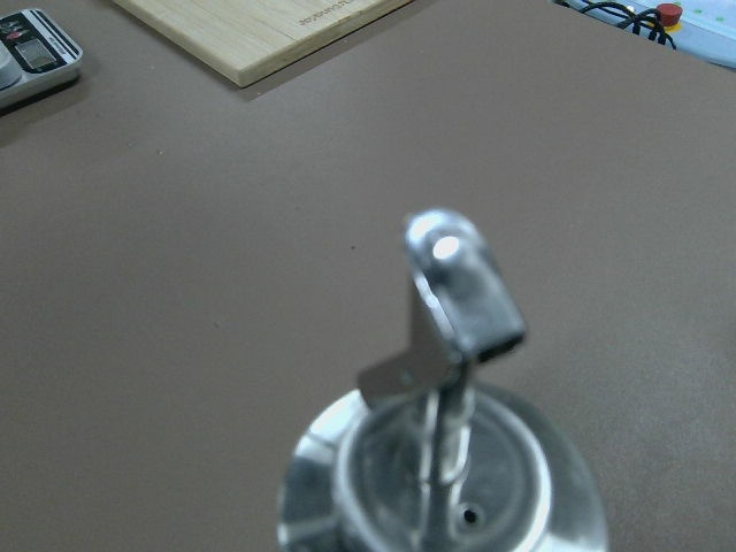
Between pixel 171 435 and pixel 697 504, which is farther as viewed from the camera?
pixel 171 435

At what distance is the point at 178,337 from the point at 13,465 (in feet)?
0.32

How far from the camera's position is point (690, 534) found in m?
0.22

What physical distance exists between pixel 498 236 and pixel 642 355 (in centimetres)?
10.7

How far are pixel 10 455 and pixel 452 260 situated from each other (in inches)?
10.06

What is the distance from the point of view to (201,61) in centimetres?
48.6

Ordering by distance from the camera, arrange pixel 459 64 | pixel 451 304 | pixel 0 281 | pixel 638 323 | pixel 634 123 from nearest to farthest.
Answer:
pixel 451 304, pixel 638 323, pixel 0 281, pixel 634 123, pixel 459 64

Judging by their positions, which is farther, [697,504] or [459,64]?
[459,64]

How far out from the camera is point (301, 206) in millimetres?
362

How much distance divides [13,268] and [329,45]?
32.2 centimetres

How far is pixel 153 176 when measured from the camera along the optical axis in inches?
15.42

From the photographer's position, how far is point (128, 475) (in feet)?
0.83

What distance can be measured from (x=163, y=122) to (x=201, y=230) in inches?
5.30

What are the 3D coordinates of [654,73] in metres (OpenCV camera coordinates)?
(0.233, -0.165, 0.433)

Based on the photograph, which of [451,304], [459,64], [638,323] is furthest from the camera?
[459,64]

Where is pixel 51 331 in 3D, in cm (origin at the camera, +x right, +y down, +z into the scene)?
(-18.6, 3.4, 31.0)

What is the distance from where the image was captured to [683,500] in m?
0.23

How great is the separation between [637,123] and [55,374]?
0.42 meters

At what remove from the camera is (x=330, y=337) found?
29.6 centimetres

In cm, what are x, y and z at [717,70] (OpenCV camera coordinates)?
(28.3, -16.6, 43.0)

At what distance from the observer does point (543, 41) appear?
474mm

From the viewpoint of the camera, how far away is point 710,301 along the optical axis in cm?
29.5

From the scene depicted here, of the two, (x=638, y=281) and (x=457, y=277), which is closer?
(x=457, y=277)
